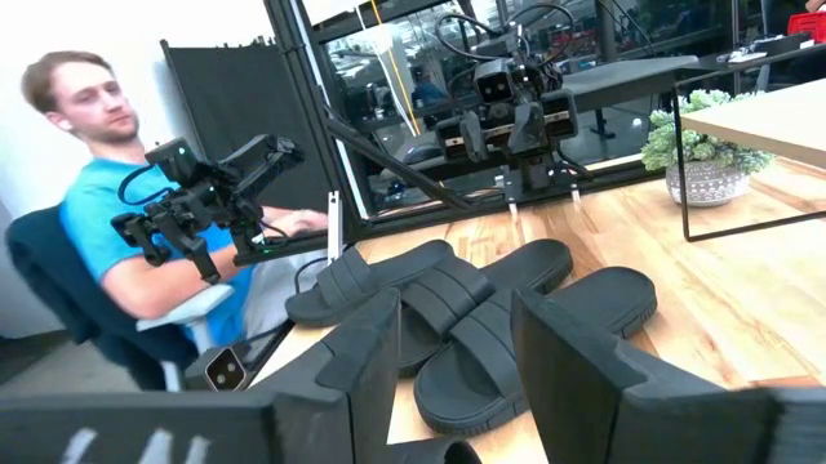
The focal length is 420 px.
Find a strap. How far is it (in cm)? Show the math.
Position in the image: (452, 289)
Opposite edges: (420, 314), (475, 268)
Span in pixels = sqrt((475 - 420)^2 + (314 - 268)^2) = 72 px
Actual span ≈ 7.2 cm
Depth = focal length * actual span / span in pixels = 420 * 7.2 / 72 = 42.0 cm
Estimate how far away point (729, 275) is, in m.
0.408
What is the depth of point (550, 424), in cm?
8.3
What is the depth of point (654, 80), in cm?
95.6
